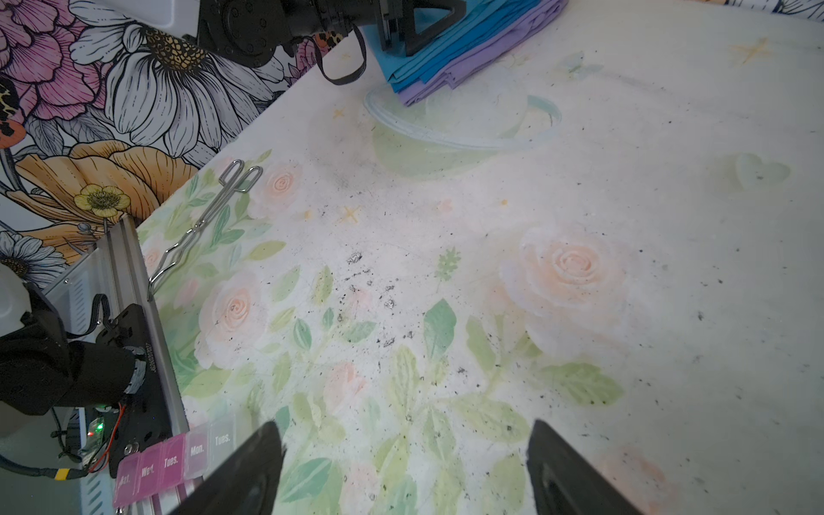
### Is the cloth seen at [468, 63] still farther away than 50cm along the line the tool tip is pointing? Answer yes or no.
no

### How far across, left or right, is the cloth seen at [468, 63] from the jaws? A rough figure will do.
8cm right

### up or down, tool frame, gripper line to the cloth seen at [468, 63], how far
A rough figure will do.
14cm up

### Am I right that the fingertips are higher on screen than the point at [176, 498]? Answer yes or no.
yes

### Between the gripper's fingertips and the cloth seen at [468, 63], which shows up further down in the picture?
the gripper's fingertips

